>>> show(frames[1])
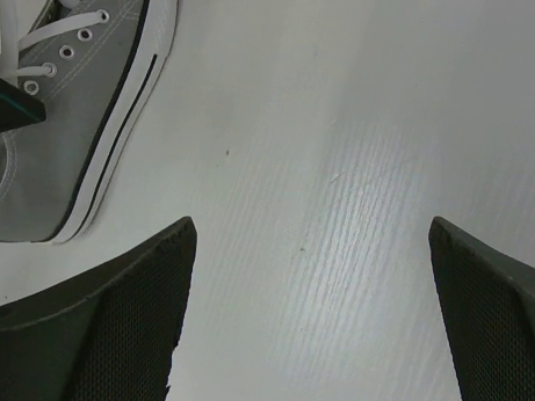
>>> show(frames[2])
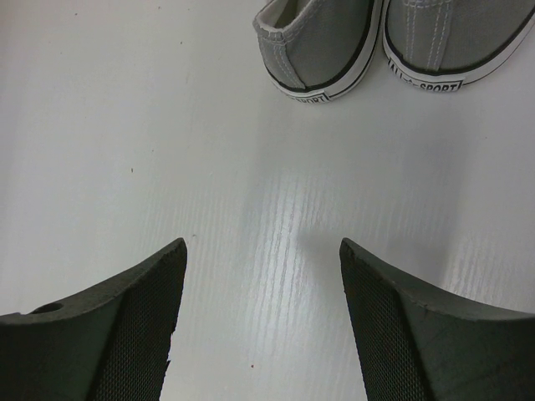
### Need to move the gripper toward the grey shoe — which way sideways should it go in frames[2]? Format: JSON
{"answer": "right"}

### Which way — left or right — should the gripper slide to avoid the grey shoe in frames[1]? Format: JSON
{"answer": "right"}

